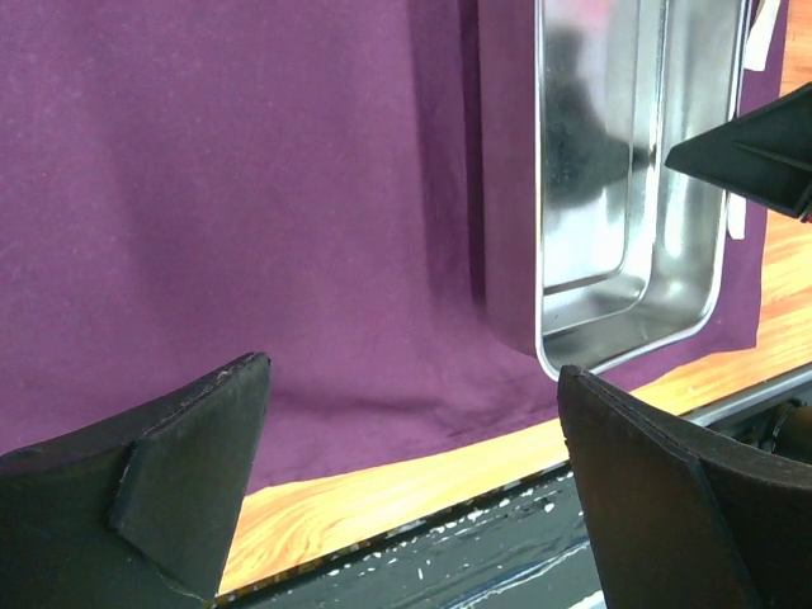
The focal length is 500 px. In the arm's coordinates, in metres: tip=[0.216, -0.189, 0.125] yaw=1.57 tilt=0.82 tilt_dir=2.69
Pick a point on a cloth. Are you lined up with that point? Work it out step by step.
Cloth: pixel (235, 178)
Going straight down, the gripper lands at: (320, 313)
Error right in the image ≈ -0.039 m
Error up in the image ≈ 0.064 m
Image right, in the arm's axes = (cos(yaw), sin(yaw)) = (cos(1.57), sin(1.57)) = (0.001, 1.000)
Image up, in the arm's axes = (-sin(yaw), cos(yaw)) = (-1.000, 0.001)
Move = error right × image right + error up × image up = -0.039 × (0.001, 1.000) + 0.064 × (-1.000, 0.001) = (-0.064, -0.039) m
Goal = tip + move = (0.216, -0.189) + (-0.064, -0.039) = (0.152, -0.228) m
Length of the move = √((-0.064)² + (-0.039)²) = 0.075 m
Lined up (within 0.02 m)? 0.075 ≥ 0.02, so no
